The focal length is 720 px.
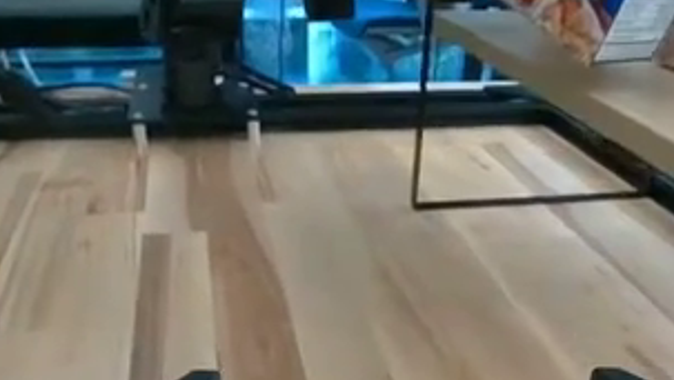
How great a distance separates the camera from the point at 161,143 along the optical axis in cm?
69.2

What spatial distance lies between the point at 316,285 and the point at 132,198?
19.6cm

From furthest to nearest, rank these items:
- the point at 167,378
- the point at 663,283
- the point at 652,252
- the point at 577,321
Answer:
the point at 652,252
the point at 663,283
the point at 577,321
the point at 167,378

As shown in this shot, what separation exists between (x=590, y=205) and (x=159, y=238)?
1.119ft

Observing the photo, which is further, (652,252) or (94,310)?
(652,252)

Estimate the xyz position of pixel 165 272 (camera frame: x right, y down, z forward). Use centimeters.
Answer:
(-10.9, 5.3, 45.7)

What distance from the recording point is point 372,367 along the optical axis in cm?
36.8

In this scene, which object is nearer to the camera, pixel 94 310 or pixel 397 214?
pixel 94 310

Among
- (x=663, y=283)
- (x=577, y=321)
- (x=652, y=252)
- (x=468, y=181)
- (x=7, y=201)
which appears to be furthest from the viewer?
(x=468, y=181)

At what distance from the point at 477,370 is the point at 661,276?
0.594 feet

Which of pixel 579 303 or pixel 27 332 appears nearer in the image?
pixel 27 332

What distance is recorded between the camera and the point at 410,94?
815 millimetres

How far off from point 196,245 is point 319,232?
87 millimetres

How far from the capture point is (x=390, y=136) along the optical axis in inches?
28.74

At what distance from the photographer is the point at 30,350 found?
374 millimetres

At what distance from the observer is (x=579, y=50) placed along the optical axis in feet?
0.991

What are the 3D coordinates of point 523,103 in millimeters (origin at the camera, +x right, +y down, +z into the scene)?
(202, -92, 790)

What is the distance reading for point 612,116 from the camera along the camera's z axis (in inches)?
11.44

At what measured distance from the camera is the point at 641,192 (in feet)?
2.012

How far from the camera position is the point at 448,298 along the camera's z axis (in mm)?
437

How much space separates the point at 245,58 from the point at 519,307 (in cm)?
48.7

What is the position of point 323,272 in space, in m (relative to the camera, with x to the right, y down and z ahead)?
(-0.008, 0.054, 0.463)

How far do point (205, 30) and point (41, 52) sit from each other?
45.7 cm
